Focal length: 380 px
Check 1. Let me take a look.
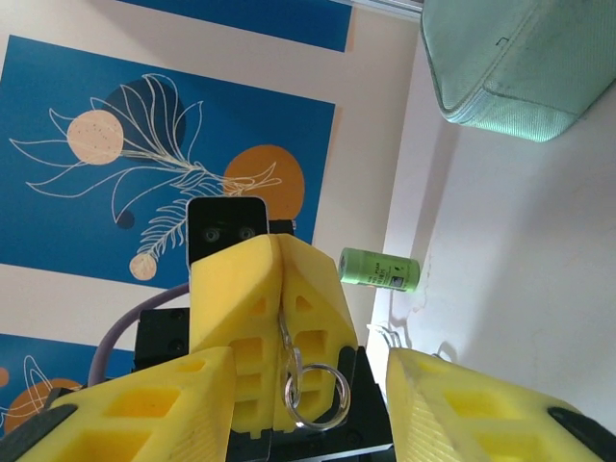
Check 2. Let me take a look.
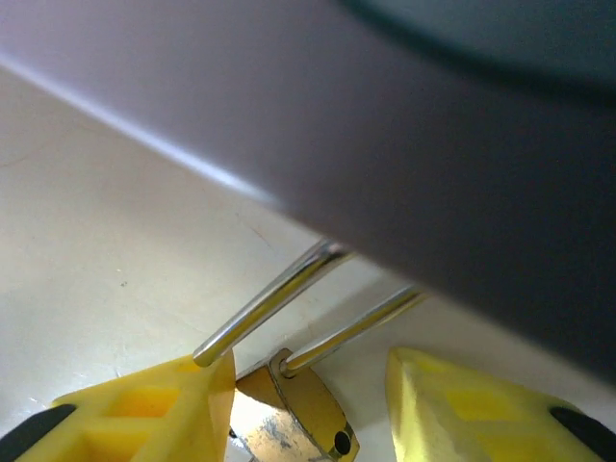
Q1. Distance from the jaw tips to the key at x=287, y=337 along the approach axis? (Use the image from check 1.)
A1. 11 millimeters.

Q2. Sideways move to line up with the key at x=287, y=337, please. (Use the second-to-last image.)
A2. 7 millimeters left.

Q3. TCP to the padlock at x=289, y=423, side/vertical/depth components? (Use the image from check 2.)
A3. 5 millimeters left, 10 millimeters down, 9 millimeters back.

